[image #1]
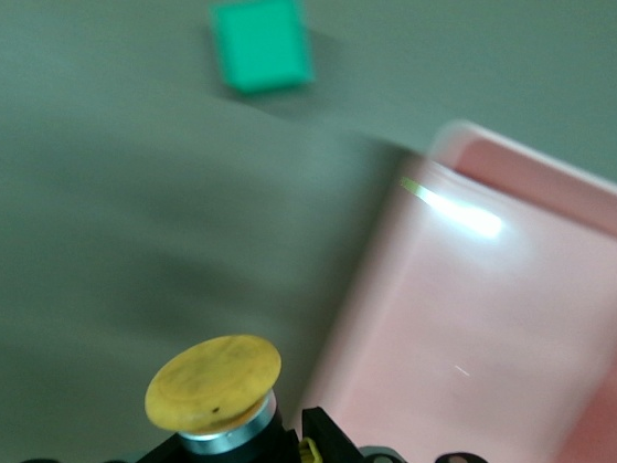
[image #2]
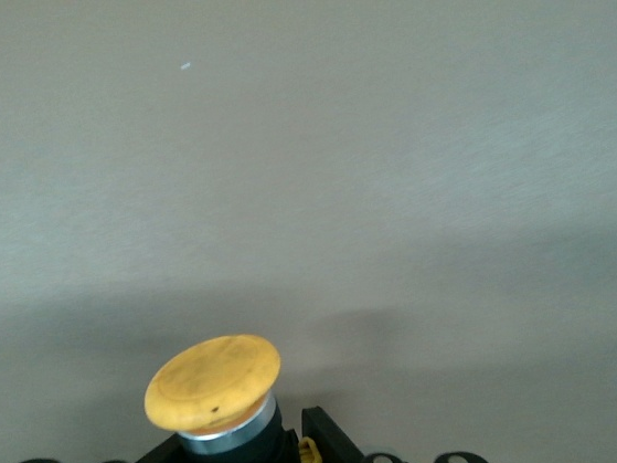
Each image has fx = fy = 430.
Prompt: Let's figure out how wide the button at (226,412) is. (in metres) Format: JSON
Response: {"value_m": 0.04}

